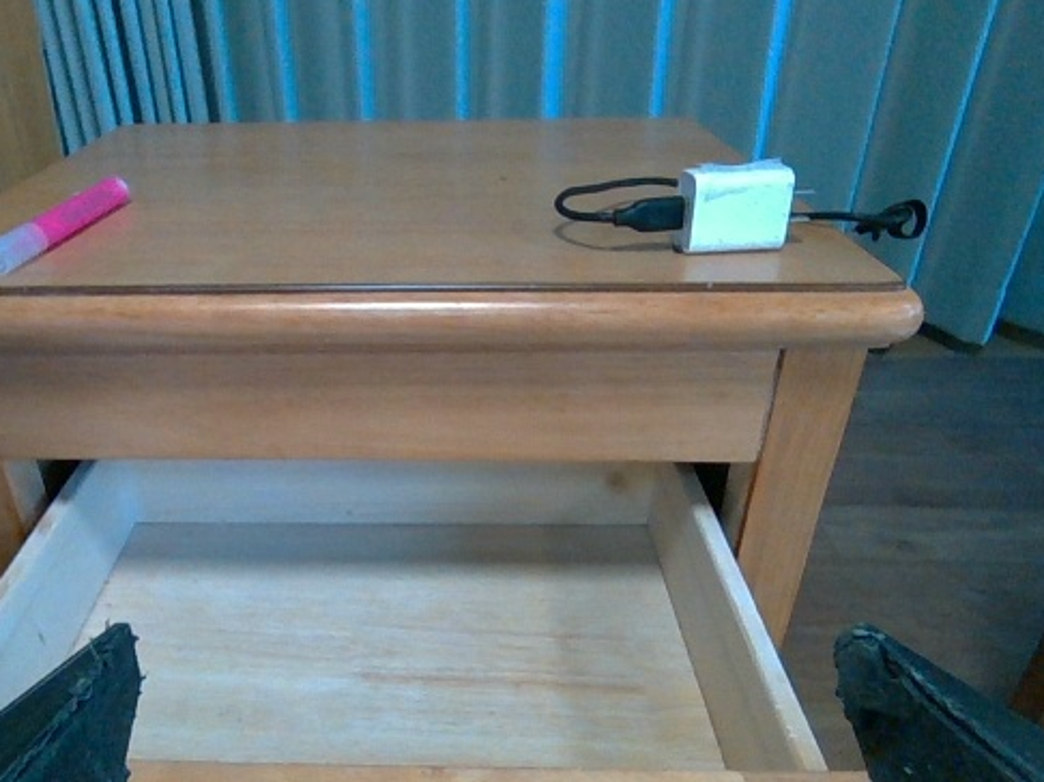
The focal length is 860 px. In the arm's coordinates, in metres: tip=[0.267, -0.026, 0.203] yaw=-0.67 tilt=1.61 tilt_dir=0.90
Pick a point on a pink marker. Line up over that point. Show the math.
Pink marker: pixel (56, 224)
Going straight down, the gripper lands: below the picture
Offset right in the picture ≈ -0.186 m
Offset up in the picture ≈ 0.350 m
Picture right, in the arm's axes = (cos(yaw), sin(yaw)) = (cos(-0.67), sin(-0.67)) = (0.784, -0.621)
Picture up, in the arm's axes = (-sin(yaw), cos(yaw)) = (0.621, 0.784)
Move = offset right · picture right + offset up · picture up = -0.186 · (0.784, -0.621) + 0.350 · (0.621, 0.784) = (0.072, 0.390) m
Target = tip + move = (0.267, -0.026) + (0.072, 0.390) = (0.339, 0.364) m
Length of the move = √(0.072² + 0.390²) = 0.397 m
Already lined up (within 0.02 m)? 0.397 ≥ 0.02, so no
